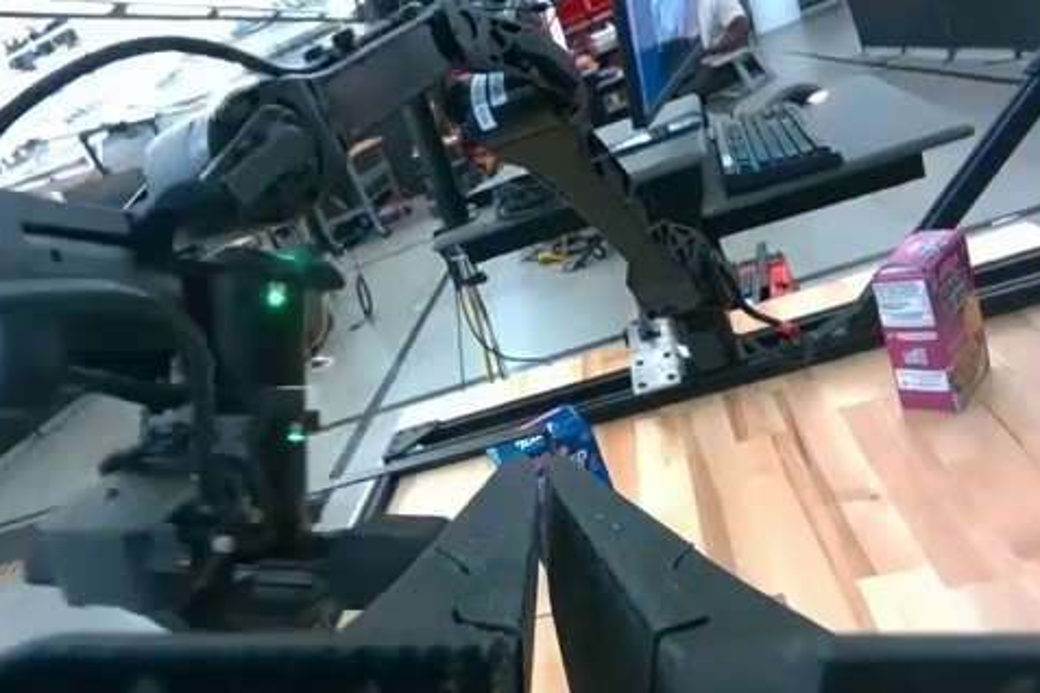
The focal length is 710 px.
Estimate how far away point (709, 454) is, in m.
0.62
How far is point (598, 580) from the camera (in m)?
0.07
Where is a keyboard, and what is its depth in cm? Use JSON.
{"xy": [770, 151], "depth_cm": 107.6}
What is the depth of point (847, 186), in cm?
99.4
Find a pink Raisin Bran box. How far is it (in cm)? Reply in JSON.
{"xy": [927, 295], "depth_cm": 50.8}
